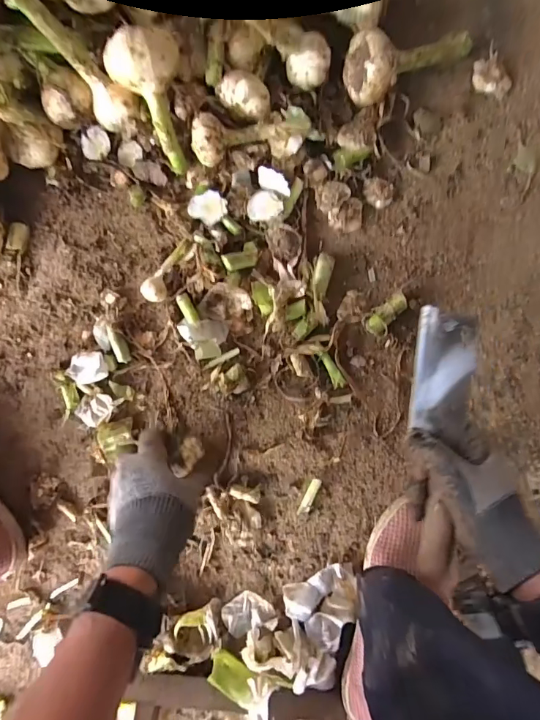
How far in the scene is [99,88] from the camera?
0.401m

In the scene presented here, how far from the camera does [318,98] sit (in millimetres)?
439

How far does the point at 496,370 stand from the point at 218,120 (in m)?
0.390

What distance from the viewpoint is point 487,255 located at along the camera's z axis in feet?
1.497

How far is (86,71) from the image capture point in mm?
393

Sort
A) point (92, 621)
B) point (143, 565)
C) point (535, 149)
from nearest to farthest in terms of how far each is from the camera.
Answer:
1. point (92, 621)
2. point (143, 565)
3. point (535, 149)

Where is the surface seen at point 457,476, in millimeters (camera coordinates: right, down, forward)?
(153, 95, 346)

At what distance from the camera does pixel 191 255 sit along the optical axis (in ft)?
1.484

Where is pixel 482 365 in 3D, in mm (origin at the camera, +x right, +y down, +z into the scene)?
(231, 6, 462)

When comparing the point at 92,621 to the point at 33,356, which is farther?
the point at 33,356

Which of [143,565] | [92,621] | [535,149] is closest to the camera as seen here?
[92,621]

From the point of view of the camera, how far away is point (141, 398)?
474 mm

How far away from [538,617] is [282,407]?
279mm

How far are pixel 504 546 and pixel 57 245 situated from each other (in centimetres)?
51.5

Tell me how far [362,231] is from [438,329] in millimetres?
147

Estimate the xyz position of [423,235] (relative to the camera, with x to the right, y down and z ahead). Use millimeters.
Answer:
(166, -135, 460)

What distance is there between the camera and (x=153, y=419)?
0.474 m

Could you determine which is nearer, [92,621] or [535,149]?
[92,621]

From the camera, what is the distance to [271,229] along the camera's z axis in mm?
451

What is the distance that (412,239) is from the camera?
1.513 ft

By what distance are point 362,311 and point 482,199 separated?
173 mm

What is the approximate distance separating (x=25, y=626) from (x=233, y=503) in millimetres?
280

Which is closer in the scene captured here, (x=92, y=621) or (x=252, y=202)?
(x=92, y=621)
